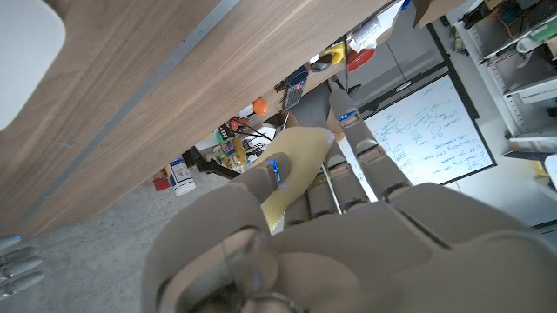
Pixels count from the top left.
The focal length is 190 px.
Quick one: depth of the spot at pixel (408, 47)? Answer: 1.72 m
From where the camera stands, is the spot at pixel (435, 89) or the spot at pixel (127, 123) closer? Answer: the spot at pixel (127, 123)
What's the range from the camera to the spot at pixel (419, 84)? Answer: 1.63 m
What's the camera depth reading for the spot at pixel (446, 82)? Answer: 1.56 m
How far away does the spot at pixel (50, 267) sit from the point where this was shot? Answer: 0.68 m
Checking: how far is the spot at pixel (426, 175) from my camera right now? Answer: 1.68 m
